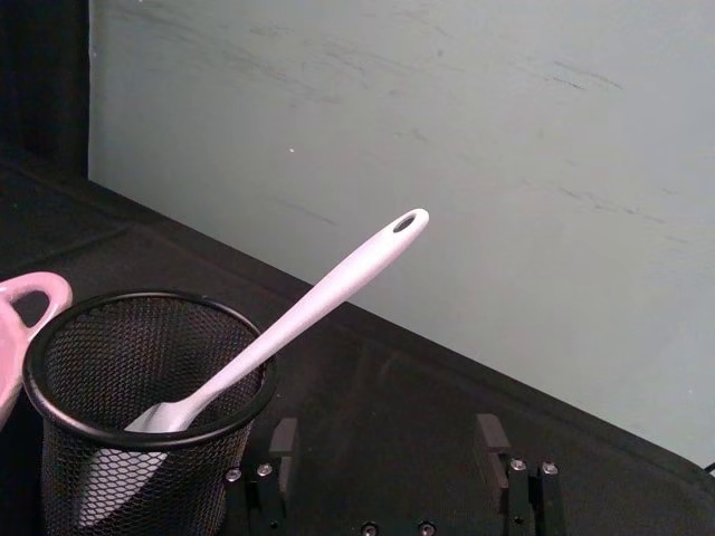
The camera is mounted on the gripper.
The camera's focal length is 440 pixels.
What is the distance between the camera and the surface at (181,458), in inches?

Looks like 5.9in.

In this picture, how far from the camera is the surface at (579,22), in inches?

It's 22.0in away.

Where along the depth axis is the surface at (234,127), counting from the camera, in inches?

Its depth is about 29.7in.

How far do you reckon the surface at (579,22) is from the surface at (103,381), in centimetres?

It's about 65.1cm.

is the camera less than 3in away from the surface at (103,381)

No.

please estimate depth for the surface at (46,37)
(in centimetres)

The surface at (46,37) sits about 72.4cm away.

